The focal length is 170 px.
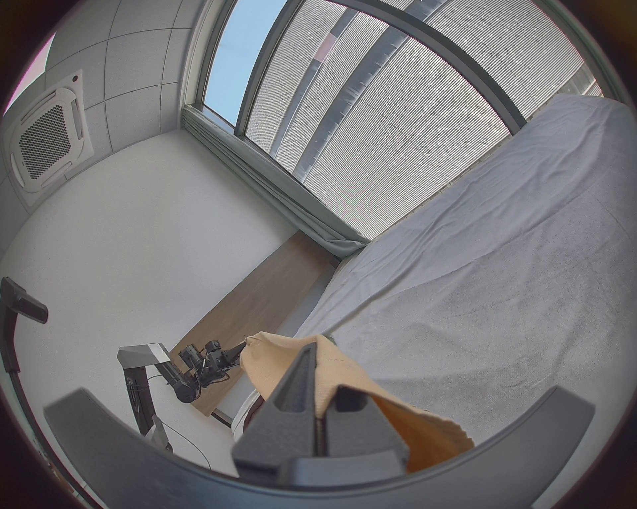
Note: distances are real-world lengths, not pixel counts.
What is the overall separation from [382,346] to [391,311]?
0.395 feet

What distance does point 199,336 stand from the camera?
81.6 centimetres

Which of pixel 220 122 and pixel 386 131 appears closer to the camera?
pixel 386 131

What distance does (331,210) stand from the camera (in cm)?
135.8

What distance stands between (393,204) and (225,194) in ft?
4.582

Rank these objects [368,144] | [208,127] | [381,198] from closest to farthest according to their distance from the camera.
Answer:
[368,144] → [381,198] → [208,127]

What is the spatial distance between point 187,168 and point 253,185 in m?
0.732

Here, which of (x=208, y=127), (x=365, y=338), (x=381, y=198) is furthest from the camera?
(x=208, y=127)

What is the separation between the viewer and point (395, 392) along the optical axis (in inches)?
10.41

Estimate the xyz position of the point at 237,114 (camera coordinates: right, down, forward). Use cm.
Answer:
(-81.1, -141.3, 132.3)

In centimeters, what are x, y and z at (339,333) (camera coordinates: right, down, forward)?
(8.5, 30.4, 63.1)

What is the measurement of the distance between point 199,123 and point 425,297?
2.302 metres

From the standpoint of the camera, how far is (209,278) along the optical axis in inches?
40.32

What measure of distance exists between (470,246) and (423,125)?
833mm

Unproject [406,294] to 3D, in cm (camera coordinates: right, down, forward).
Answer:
(27.3, 12.2, 48.7)

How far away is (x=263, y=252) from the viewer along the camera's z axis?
4.270ft

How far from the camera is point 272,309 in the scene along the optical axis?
109.3 cm

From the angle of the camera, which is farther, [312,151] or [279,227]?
[279,227]

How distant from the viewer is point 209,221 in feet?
3.960

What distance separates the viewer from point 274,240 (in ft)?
4.596

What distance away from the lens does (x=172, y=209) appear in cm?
108.7

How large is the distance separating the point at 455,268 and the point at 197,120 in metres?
2.360

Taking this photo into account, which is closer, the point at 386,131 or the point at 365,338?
the point at 365,338
